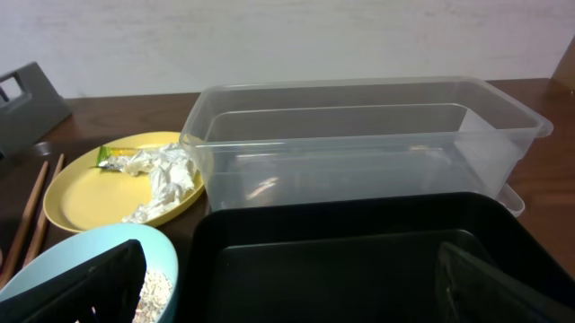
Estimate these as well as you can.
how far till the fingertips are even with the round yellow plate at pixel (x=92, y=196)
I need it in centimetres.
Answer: 21.9 centimetres
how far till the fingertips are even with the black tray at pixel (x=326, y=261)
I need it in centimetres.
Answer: 12.5 centimetres
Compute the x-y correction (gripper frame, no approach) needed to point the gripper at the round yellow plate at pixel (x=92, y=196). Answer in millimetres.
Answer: left 227 millimetres, down 109 millimetres
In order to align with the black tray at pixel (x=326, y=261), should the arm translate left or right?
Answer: right
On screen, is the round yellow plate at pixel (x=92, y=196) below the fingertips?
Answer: no
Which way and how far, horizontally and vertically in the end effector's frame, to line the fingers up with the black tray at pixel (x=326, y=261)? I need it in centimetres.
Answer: right 3.6 centimetres, down 11.7 centimetres
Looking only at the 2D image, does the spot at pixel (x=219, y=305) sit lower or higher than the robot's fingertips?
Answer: lower
